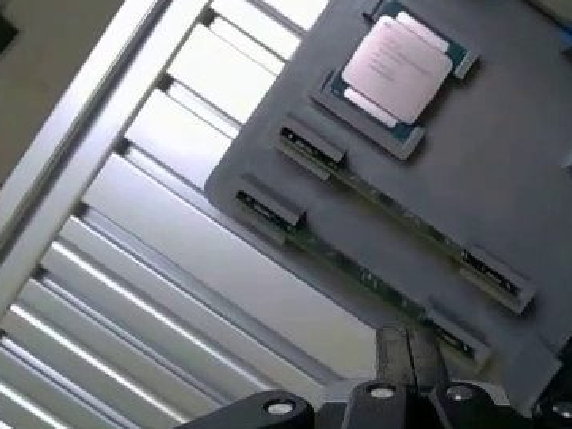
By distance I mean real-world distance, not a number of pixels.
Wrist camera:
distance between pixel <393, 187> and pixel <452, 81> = 6 centimeters
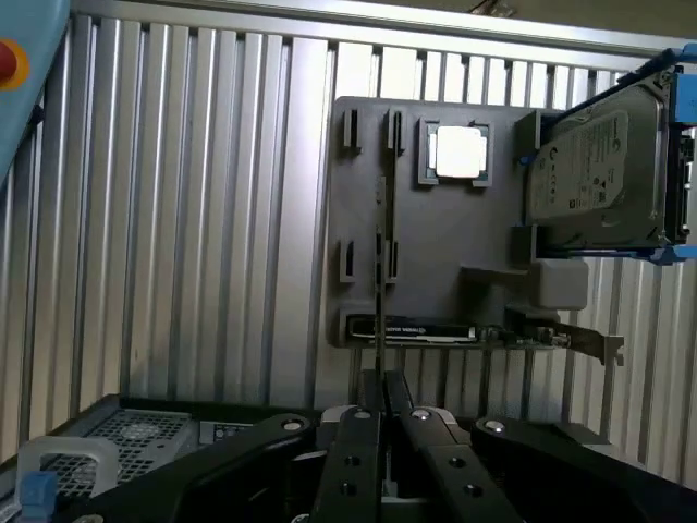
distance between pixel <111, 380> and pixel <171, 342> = 6 centimeters
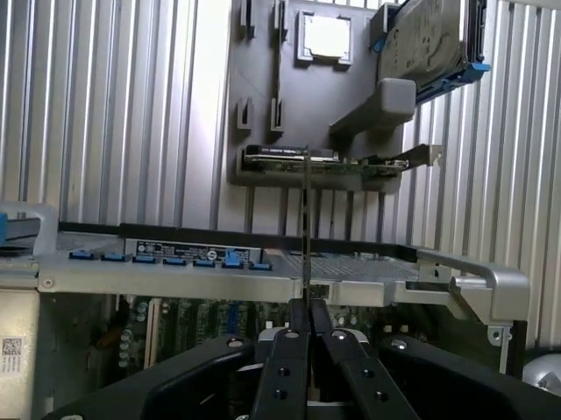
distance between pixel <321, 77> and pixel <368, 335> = 30 centimeters
